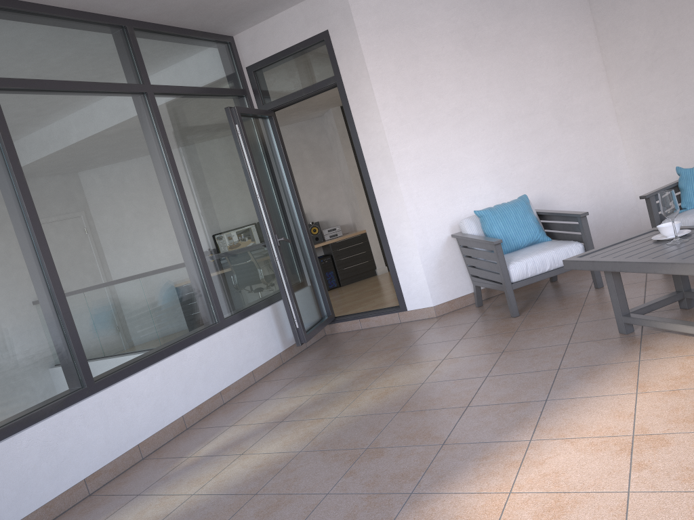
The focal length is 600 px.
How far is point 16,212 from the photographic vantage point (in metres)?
3.40

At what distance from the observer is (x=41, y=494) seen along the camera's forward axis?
3.14m

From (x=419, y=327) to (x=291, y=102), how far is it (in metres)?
2.30

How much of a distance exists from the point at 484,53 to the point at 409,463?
3.89m

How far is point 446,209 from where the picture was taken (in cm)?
519

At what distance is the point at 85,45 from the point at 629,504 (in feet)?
13.4

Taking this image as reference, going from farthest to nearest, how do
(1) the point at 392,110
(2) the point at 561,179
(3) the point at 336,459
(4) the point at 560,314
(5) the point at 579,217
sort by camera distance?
(2) the point at 561,179 → (1) the point at 392,110 → (5) the point at 579,217 → (4) the point at 560,314 → (3) the point at 336,459

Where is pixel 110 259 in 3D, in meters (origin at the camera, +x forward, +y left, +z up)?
(3.88, 1.53, 0.00)

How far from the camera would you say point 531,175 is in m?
5.42

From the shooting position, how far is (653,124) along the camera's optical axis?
5.29 m

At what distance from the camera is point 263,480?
2.90 metres

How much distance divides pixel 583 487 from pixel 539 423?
0.58m

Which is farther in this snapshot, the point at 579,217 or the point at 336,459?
the point at 579,217

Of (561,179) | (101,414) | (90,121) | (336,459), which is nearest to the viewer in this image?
(336,459)

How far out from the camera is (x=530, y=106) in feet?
17.7

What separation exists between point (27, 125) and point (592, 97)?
4.69 m

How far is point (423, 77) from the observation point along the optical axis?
5.11m

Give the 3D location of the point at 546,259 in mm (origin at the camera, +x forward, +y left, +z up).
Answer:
(4508, -1497, 3)

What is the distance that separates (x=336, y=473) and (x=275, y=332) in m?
2.44

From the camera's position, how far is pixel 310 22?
5112 millimetres

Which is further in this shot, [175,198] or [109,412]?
[175,198]

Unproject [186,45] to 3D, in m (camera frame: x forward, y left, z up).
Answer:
(4.95, 1.32, 1.76)

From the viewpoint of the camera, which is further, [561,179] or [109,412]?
[561,179]
